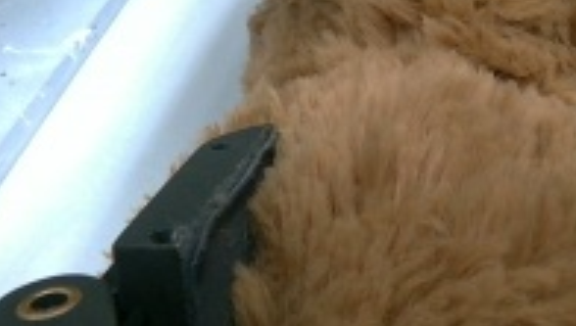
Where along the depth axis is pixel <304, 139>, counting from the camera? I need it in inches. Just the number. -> 3.7
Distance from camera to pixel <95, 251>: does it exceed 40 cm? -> no
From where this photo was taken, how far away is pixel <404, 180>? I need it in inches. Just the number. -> 3.3
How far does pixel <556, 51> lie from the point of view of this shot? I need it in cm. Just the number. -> 10.7
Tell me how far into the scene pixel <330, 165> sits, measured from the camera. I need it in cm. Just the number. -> 8.9
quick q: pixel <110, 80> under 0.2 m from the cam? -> no
